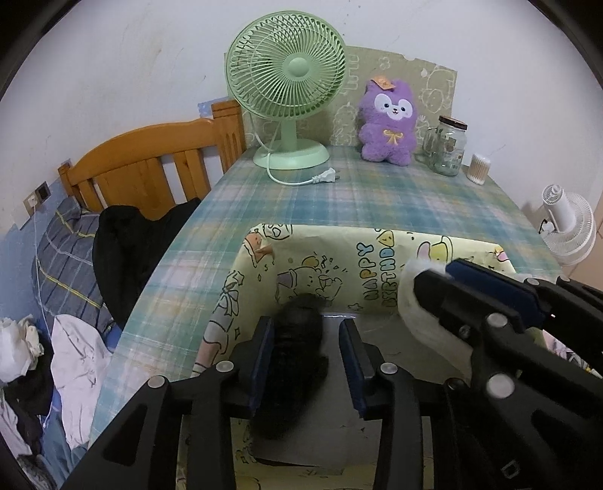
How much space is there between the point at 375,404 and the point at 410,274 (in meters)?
0.063

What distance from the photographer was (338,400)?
15.0 centimetres

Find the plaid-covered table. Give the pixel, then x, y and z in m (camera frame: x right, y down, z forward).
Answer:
[377,196], at (0.123, -0.112, 0.364)

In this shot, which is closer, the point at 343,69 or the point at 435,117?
the point at 343,69

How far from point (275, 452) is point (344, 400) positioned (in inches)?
2.58

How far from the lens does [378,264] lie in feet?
0.506

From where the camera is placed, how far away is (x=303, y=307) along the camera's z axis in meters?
0.173

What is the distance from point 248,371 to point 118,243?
677mm

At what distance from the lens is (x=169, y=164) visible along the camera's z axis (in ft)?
1.948

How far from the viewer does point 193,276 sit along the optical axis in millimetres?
248

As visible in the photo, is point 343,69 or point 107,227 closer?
point 343,69

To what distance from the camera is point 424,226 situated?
0.309 meters

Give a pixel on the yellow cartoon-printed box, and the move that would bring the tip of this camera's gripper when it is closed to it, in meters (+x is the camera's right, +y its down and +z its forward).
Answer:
(377,261), offset (0.050, -0.037, 0.022)

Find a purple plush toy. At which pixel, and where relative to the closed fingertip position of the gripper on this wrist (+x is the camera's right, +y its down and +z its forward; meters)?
(388, 121), offset (0.183, -0.342, 0.277)

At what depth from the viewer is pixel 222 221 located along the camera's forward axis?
0.322 metres

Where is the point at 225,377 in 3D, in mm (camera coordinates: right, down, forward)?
(-27, 39, 69)

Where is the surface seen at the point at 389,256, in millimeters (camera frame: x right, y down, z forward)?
(58, -5, 150)

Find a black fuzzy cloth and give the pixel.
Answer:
(298,340)

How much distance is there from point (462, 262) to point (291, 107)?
0.368 metres

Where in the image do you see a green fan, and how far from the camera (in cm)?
[285, 75], 27.1 cm

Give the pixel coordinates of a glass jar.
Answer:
(449, 147)

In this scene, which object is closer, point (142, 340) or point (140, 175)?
point (142, 340)

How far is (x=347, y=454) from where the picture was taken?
12.2 centimetres
